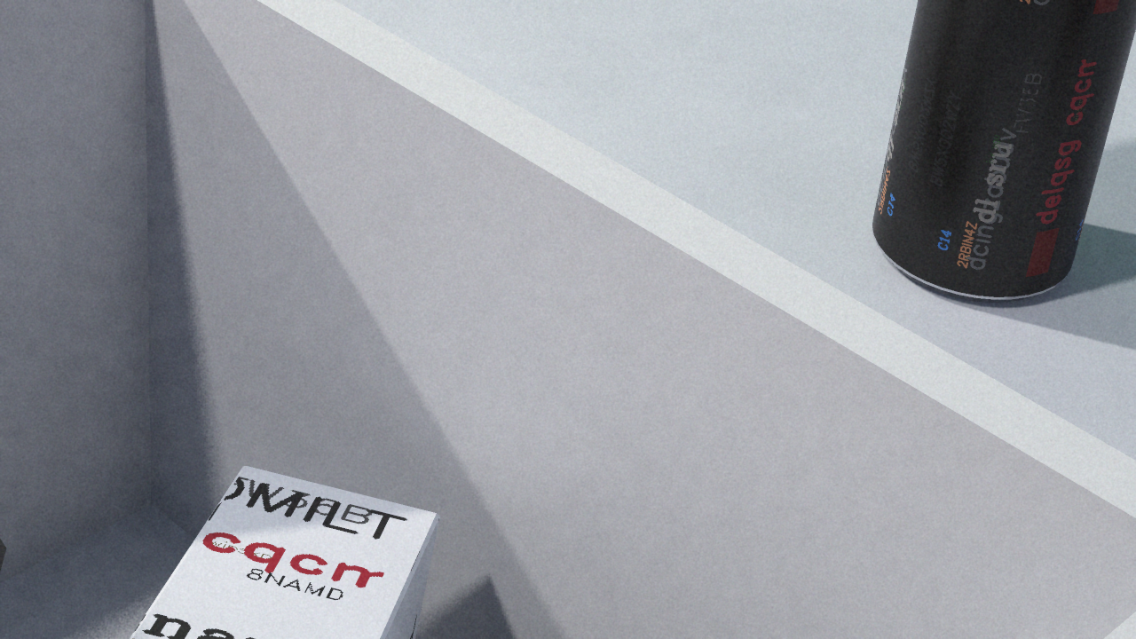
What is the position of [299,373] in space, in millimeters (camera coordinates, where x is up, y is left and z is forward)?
(-13, 63, 538)

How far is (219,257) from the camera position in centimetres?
54.3

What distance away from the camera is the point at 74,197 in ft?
1.76

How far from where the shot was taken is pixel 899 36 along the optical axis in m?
0.88

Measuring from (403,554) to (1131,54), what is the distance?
497 mm

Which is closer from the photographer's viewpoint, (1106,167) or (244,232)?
(244,232)

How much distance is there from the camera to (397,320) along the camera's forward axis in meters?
0.50

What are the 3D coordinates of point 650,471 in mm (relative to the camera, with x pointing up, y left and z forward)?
(-31, -16, 462)

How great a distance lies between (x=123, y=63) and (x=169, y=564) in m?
0.14

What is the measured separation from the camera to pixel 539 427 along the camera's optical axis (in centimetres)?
48.2

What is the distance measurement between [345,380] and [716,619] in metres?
0.11

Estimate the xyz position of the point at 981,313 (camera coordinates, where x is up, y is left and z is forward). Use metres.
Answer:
(0.002, -0.130, 0.728)

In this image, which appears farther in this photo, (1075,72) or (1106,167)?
(1106,167)

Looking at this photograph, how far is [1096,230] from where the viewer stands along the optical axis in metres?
0.78

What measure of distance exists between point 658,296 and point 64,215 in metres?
0.17

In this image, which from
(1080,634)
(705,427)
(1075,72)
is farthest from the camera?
(1075,72)

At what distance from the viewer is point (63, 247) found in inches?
21.36

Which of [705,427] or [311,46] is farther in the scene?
[311,46]

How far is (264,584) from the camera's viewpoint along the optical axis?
45.5 cm

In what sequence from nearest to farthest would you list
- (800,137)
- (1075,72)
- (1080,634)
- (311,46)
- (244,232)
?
1. (1080,634)
2. (311,46)
3. (244,232)
4. (1075,72)
5. (800,137)

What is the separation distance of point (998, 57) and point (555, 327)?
10.34 inches

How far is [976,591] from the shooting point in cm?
41.1

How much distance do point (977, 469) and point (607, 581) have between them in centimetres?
11.0
